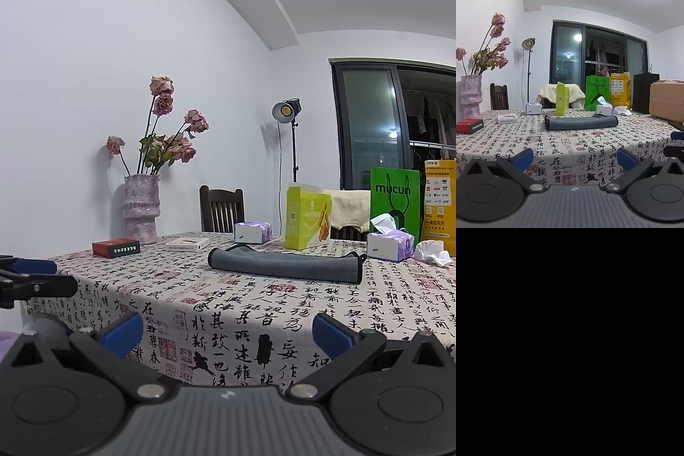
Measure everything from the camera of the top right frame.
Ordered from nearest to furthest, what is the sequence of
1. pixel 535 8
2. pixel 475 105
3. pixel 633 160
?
pixel 633 160 < pixel 475 105 < pixel 535 8

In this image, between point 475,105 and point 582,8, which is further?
point 582,8

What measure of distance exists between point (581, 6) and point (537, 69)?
1.731 meters

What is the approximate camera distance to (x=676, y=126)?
0.492m

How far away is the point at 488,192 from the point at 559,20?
9.387 feet

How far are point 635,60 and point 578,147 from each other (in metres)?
3.176

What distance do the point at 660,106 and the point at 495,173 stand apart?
0.888 meters

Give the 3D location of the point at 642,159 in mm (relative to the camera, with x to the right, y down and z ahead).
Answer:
(57, 36, 88)

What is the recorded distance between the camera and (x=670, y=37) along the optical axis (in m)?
2.272

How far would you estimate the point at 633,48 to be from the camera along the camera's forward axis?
2653 millimetres

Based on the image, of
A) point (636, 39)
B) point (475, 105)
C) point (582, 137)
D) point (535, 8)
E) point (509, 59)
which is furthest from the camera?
point (636, 39)

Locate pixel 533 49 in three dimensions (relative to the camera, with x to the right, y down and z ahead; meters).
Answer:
(-0.680, -1.185, 2.127)

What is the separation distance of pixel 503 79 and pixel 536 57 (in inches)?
39.86

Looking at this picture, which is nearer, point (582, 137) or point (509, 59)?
point (582, 137)

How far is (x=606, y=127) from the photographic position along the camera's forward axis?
52.0 centimetres

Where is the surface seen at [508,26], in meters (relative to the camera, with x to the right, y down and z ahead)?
(-0.798, -1.120, 1.271)

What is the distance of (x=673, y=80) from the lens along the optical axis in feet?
2.031

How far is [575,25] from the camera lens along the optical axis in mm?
2273

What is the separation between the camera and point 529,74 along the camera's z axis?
1.999 metres

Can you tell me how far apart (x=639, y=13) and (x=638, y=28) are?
17.42 inches

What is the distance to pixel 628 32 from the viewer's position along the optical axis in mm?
2483

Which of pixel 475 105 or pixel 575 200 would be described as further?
pixel 475 105

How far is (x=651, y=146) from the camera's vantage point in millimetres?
354
